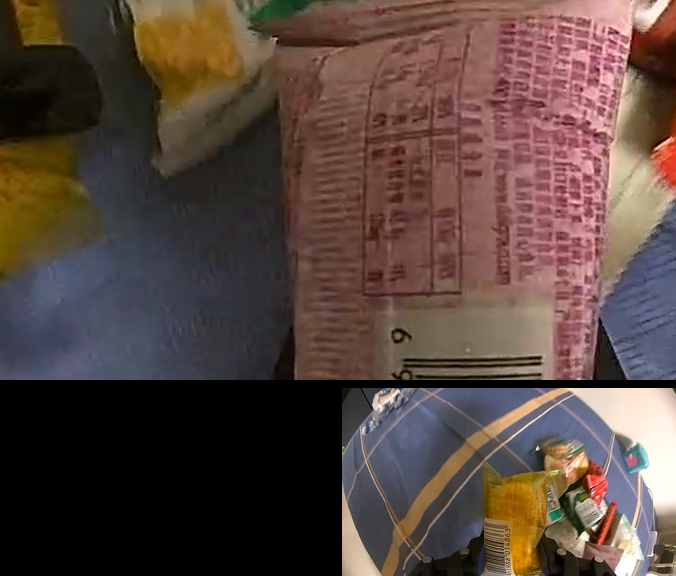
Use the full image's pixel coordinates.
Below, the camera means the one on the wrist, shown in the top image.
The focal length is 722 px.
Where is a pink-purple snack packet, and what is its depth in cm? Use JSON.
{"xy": [454, 222], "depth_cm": 8.5}
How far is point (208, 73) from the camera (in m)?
0.17
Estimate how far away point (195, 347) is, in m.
0.17
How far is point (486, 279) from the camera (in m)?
0.08
